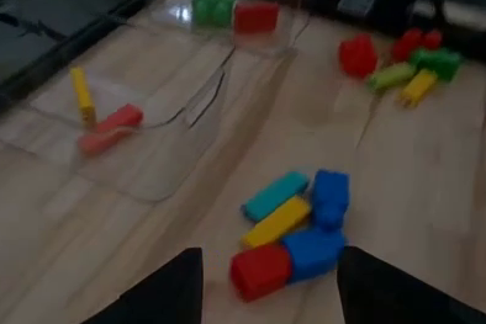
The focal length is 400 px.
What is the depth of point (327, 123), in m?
0.49
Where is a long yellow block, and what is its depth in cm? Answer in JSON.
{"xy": [291, 213], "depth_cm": 38.2}
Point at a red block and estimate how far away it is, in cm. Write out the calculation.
Position in the image: (262, 264)
Edges: (231, 282), (290, 260)
Apparent size = √((290 - 231)² + (282 - 260)²) = 63 px
Real size ≈ 5.2 cm
Depth = focal length · real size / apparent size = 400 · 5.2 / 63 = 33.0 cm
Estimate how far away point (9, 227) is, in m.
0.36
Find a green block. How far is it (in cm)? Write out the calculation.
Position in the image: (212, 5)
Edges: (192, 8), (232, 12)
Apparent size = √((232 - 192)² + (12 - 8)²) = 40 px
Real size ≈ 6.1 cm
Depth = focal length · real size / apparent size = 400 · 6.1 / 40 = 61.0 cm
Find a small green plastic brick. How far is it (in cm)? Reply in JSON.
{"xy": [399, 73], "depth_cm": 54.8}
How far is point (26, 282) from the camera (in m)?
0.33
